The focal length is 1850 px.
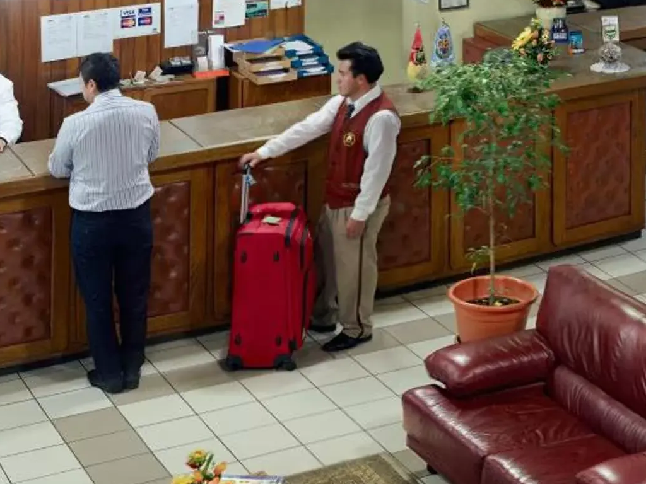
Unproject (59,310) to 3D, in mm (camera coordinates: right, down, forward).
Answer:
(-1327, 345, 9487)

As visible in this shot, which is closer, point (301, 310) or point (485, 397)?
point (485, 397)

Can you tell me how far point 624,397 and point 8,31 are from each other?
5.16 m

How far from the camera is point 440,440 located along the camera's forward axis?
7.66 m

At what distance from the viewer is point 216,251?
9.82 meters

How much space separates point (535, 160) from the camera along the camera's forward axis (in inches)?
376

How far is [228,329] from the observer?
10053mm

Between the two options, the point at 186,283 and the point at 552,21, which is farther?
the point at 552,21

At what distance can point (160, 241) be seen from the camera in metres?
9.65

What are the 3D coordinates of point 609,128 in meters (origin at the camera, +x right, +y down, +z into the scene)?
(1.72, -0.68, 11.00)

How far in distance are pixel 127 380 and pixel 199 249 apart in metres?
0.89

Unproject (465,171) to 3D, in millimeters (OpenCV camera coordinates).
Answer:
(729, -362, 9420)

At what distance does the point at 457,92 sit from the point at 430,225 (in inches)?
51.6

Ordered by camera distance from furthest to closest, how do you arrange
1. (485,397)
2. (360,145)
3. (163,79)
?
(163,79), (360,145), (485,397)

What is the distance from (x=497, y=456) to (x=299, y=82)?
4.88 m

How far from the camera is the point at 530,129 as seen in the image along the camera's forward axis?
32.2 feet

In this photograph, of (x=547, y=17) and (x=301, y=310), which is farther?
(x=547, y=17)

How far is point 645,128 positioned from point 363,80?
8.47 ft

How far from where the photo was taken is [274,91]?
11625 millimetres

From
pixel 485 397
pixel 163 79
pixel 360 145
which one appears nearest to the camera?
pixel 485 397

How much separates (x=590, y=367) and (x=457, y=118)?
2543mm

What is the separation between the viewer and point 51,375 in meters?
9.48

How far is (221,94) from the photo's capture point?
12.0 metres
